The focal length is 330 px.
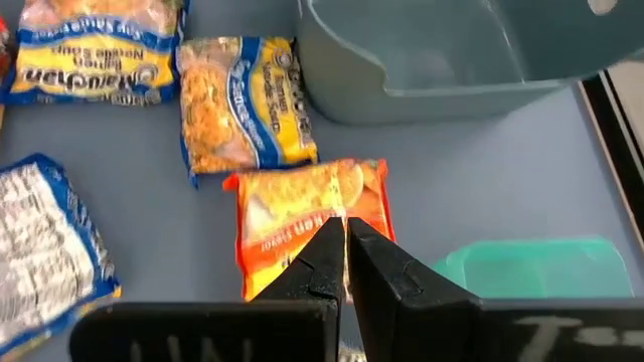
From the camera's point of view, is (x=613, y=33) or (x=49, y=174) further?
(x=613, y=33)

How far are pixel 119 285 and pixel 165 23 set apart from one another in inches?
8.12

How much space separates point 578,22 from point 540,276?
23.8 cm

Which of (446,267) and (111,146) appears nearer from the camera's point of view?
(446,267)

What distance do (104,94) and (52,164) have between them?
6.6cm

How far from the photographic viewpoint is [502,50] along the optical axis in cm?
35.5

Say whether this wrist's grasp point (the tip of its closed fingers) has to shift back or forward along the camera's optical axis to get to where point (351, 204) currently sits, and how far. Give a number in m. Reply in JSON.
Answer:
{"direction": "forward", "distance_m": 0.134}

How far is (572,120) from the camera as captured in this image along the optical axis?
346mm

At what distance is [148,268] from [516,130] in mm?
356

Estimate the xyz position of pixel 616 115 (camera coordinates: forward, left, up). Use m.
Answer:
(0.342, -0.312, 0.068)

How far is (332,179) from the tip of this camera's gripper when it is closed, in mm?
140

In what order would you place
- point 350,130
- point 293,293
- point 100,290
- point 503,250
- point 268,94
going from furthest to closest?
1. point 350,130
2. point 268,94
3. point 503,250
4. point 100,290
5. point 293,293

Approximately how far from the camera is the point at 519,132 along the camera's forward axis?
1.083ft

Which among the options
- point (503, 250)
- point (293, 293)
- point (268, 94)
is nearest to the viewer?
point (293, 293)

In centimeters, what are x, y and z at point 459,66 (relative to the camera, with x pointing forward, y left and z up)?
(34.0, -14.5, 11.8)

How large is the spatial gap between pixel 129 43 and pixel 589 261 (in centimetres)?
39.0

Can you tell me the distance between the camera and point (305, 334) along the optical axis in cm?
3.5

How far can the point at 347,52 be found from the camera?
0.645 ft

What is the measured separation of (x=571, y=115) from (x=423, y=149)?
0.605 feet

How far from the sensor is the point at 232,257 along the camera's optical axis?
0.814 feet

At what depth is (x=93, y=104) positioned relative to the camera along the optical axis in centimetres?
26.8

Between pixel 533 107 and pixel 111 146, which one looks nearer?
pixel 111 146

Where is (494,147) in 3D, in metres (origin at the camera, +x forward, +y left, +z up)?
(0.319, -0.170, 0.032)

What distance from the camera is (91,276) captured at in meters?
0.20

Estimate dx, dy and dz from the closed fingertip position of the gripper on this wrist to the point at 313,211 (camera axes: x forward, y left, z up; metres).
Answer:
(0.127, 0.016, -0.004)

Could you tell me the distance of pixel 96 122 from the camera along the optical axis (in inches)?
10.37

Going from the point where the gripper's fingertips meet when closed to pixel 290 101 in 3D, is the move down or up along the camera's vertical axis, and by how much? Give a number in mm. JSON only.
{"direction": "up", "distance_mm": 82}
